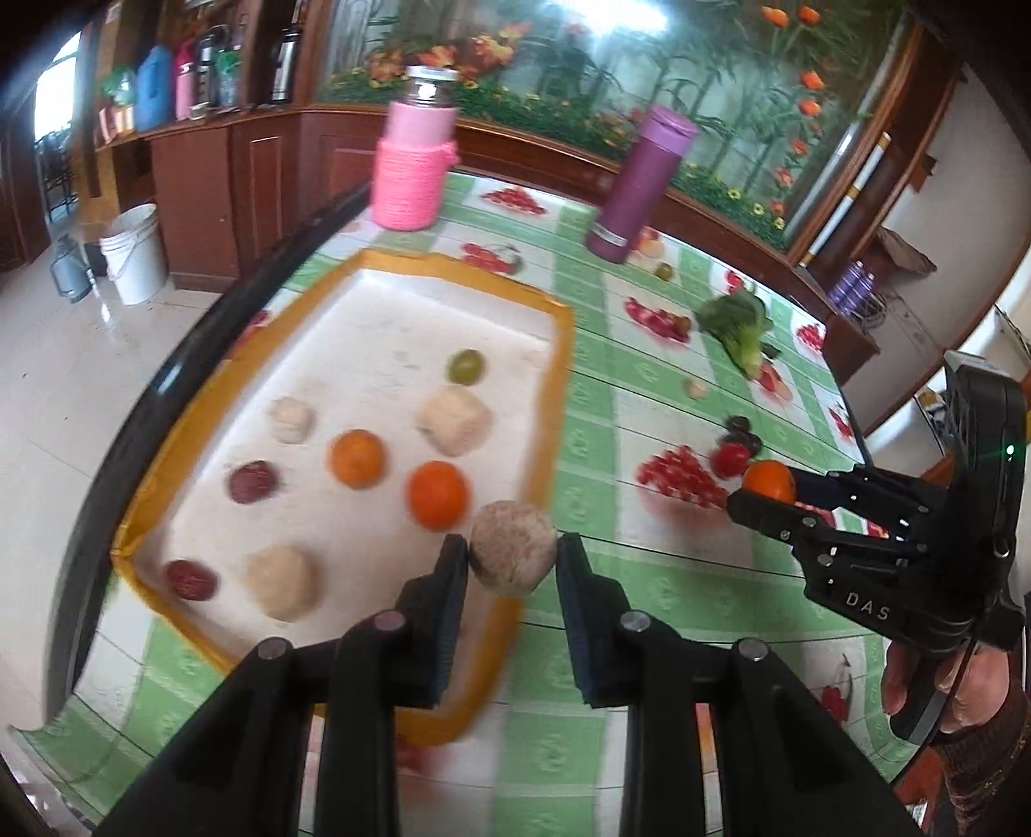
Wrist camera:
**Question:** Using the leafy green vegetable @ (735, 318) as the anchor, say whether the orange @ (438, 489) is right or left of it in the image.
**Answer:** left

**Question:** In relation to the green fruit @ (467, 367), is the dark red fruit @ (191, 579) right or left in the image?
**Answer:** left

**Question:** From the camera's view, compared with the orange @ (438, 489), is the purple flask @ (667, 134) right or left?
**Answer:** right

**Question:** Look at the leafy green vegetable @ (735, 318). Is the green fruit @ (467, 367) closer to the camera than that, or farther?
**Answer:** closer

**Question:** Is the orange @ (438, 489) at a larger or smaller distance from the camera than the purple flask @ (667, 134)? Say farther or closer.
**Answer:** closer

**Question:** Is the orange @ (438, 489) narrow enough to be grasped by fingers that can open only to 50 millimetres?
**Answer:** yes

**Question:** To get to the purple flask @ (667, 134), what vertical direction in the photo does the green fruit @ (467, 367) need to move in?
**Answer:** up

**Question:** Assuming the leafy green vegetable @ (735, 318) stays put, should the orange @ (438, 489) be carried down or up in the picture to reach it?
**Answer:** up

